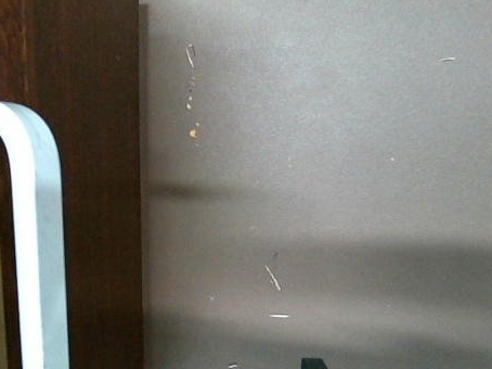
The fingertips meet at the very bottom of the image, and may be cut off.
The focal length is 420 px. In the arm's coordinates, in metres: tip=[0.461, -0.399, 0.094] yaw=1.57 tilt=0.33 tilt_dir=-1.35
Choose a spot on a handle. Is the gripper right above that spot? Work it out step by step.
Handle: pixel (34, 269)
Spot straight below the gripper: (240, 283)
Gap right in the picture ~ -0.022 m
Gap up in the picture ~ 0.053 m
Picture right, in the arm's axes = (cos(yaw), sin(yaw)) = (cos(1.57), sin(1.57)) = (0.001, 1.000)
Picture up, in the arm's axes = (-sin(yaw), cos(yaw)) = (-1.000, 0.001)
Move = gap right * picture right + gap up * picture up = -0.022 * (0.001, 1.000) + 0.053 * (-1.000, 0.001) = (-0.053, -0.022) m
New position = tip + move = (0.461, -0.399) + (-0.053, -0.022) = (0.408, -0.421) m
Length of the move = sqrt((-0.053)**2 + (-0.022)**2) = 0.057 m
Lined up (within 0.02 m)? 0.057 >= 0.02, so no
